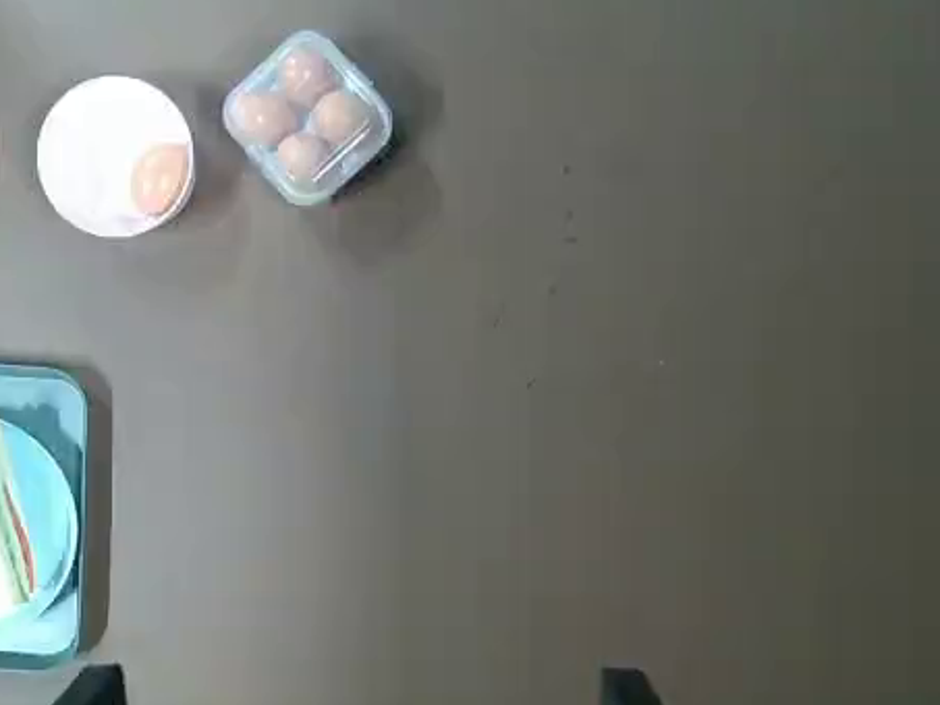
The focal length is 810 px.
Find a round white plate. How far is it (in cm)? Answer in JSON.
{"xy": [108, 119], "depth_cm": 61.4}
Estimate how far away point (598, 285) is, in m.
0.629
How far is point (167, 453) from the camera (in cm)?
64.9
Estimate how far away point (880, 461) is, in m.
0.630
